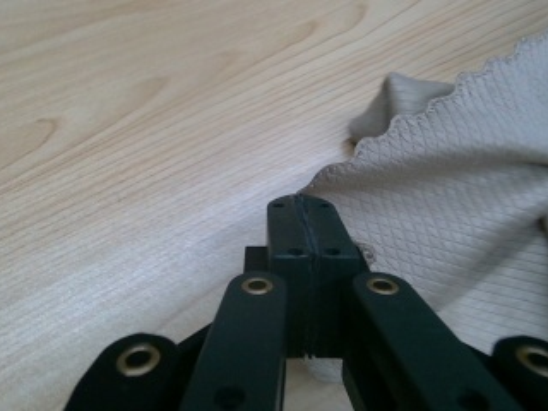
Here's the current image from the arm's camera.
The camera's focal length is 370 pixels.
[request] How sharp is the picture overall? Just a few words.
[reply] Slightly soft and grainy
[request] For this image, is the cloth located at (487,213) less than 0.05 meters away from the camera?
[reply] nope
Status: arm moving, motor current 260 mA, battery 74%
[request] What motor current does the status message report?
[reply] The motor current is reported as 260 mA.
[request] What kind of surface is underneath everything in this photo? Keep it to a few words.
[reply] A light wood-grain surface
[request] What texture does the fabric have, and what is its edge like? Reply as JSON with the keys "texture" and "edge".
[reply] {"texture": "diamond grid", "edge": "wavy"}
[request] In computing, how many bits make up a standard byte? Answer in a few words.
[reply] Eight bits
